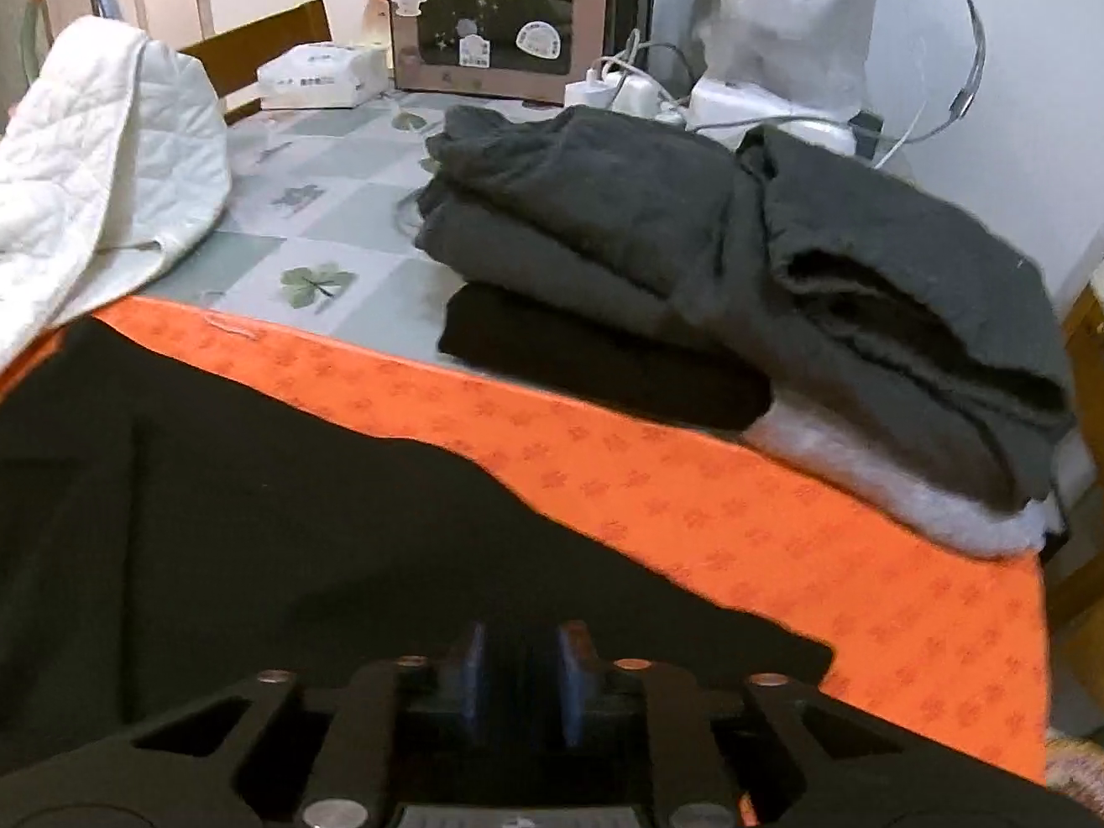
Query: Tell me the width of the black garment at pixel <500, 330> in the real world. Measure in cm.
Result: Probably around 3.6cm.
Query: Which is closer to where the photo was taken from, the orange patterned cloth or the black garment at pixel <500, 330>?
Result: The orange patterned cloth.
